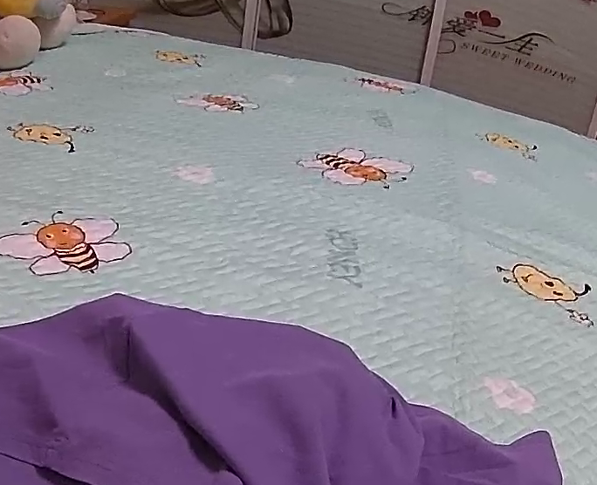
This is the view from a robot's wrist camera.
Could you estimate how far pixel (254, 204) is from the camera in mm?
820

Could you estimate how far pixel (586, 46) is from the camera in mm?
2194

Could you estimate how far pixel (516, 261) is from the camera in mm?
832

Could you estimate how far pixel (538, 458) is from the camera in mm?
470

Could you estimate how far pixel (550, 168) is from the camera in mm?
1208

